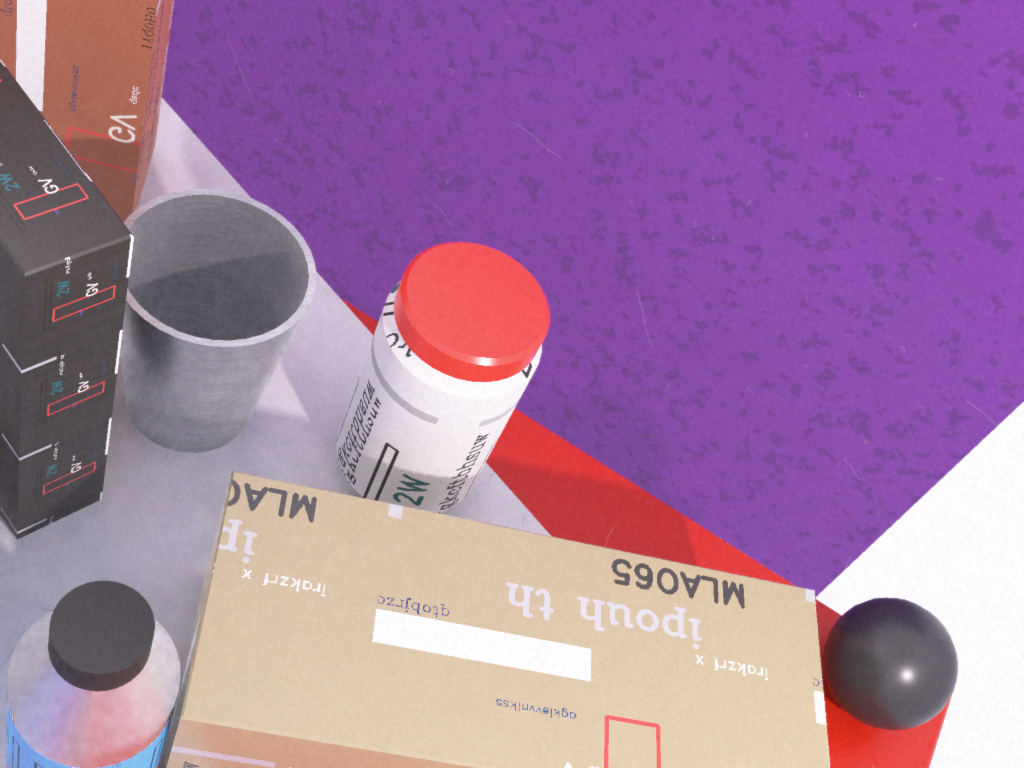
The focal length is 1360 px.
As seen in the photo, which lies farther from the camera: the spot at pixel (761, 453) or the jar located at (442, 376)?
spot at pixel (761, 453)
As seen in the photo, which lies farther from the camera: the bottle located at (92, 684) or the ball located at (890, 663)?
ball
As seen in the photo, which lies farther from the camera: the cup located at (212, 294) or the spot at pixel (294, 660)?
cup located at (212, 294)
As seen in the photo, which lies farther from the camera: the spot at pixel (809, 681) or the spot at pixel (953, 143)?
spot at pixel (953, 143)
